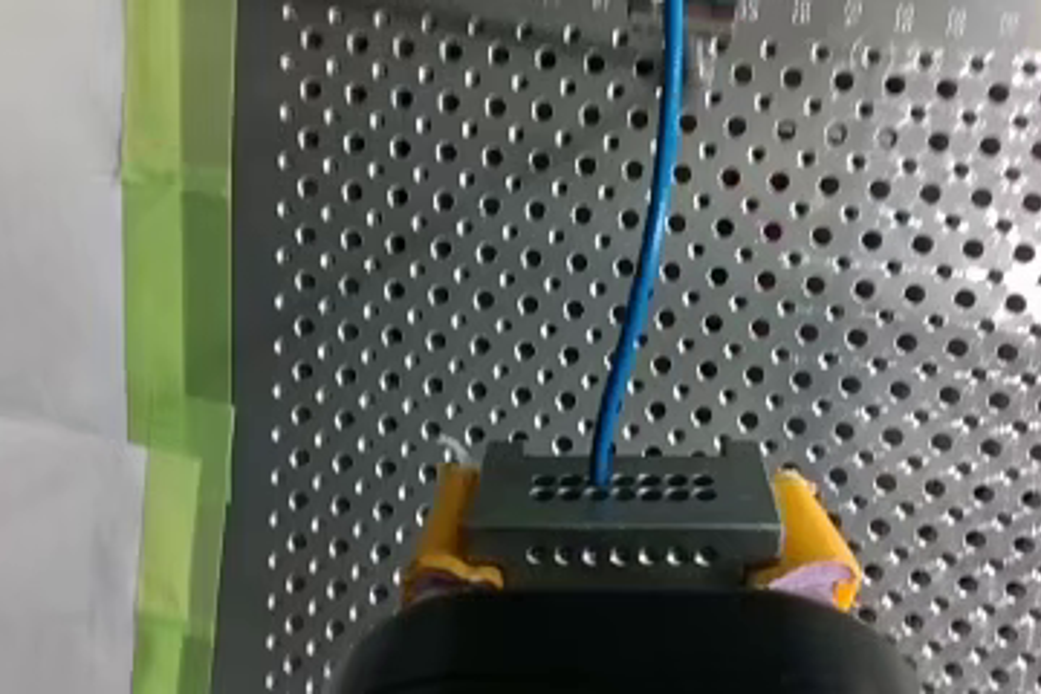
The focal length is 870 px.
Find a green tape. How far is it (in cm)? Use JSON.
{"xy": [180, 30], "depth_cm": 37.3}
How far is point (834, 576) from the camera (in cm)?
11.3
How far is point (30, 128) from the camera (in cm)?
38.8
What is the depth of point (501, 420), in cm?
38.7
